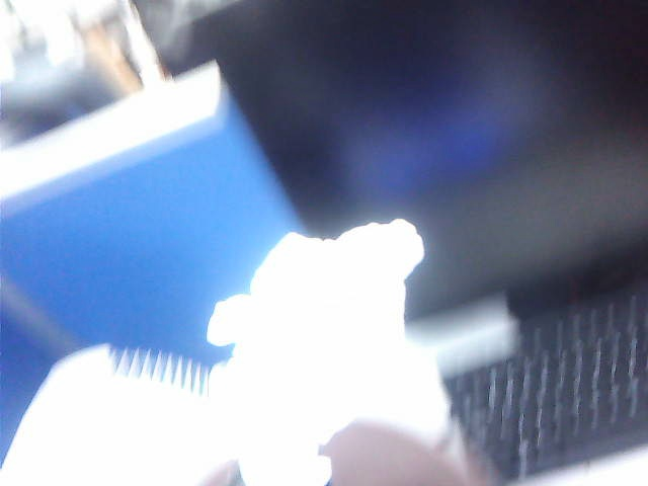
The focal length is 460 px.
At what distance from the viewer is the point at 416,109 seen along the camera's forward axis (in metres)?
0.327

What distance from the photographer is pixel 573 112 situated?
344mm

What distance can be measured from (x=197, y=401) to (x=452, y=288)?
10.51 inches

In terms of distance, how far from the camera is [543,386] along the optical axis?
0.491 m

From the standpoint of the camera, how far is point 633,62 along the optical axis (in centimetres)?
32.8

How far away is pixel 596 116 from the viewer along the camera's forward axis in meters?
0.349

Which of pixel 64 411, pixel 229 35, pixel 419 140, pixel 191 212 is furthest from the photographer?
pixel 191 212

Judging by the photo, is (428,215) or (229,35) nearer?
(229,35)

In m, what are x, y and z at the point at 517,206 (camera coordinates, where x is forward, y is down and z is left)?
(0.388, -0.032, -0.156)

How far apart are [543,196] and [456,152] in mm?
95

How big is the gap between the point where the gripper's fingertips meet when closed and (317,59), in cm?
25.7

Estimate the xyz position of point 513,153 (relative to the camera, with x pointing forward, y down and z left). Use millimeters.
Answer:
(358, -71, -141)

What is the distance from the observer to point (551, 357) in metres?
0.509

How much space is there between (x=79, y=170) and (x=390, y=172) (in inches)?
13.43

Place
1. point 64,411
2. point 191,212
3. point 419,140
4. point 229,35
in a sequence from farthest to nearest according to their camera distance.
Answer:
point 191,212, point 64,411, point 419,140, point 229,35

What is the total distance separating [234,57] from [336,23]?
0.221 feet

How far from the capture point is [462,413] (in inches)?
19.85

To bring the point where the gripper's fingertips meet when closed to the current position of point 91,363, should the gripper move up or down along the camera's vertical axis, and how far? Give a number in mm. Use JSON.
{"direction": "down", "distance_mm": 81}

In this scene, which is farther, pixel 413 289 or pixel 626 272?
pixel 626 272

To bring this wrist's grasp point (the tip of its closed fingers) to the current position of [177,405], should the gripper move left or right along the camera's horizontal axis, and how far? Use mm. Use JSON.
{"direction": "left", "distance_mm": 135}

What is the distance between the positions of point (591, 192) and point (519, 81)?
13.1 cm

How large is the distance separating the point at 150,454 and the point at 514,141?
1.278ft

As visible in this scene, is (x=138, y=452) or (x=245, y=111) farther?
(x=138, y=452)

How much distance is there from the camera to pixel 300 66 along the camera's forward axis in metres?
0.299

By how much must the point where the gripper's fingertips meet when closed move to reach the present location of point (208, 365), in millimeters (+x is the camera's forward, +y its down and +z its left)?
(571, 137, 171)

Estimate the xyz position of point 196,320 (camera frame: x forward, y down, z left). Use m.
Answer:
(0.616, 0.102, 0.181)

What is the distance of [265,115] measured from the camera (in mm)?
313
